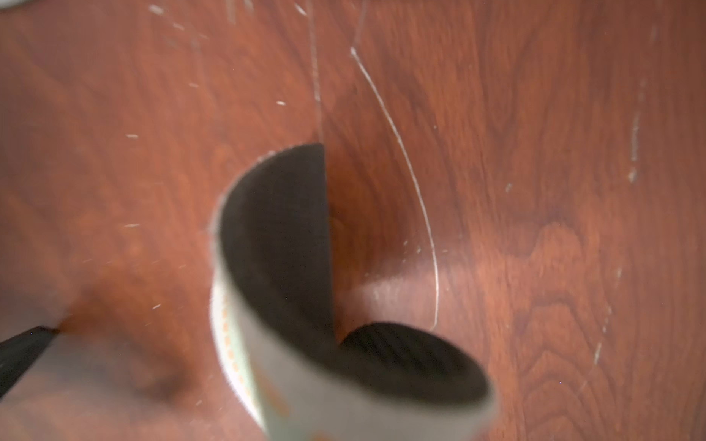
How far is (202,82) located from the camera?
0.303 ft

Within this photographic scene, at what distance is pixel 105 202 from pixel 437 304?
157 mm

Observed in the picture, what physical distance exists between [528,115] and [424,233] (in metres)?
0.051

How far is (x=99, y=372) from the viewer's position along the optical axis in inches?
5.73

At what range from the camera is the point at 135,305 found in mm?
128

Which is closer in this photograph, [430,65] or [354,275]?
[430,65]

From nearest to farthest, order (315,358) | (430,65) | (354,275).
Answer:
(315,358), (430,65), (354,275)

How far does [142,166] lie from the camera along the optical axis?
0.342ft

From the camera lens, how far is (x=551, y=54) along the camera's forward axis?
0.277 feet

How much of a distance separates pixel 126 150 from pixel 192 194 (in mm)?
32

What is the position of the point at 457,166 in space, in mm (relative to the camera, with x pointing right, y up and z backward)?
(38, 19, -97)

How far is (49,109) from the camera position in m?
0.099

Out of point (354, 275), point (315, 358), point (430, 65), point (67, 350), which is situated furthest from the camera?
point (67, 350)

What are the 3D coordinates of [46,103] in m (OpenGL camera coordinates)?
(-0.130, 0.046, -0.099)

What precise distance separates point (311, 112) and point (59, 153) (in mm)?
116

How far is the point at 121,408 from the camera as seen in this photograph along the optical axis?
0.154 meters

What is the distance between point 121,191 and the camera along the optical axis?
10.8cm

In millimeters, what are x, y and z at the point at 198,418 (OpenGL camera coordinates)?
(-93, -111, -150)

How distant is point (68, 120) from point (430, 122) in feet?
0.488

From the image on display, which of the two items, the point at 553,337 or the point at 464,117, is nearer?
the point at 464,117

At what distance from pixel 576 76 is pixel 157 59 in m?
0.146

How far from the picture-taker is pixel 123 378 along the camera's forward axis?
0.146 meters
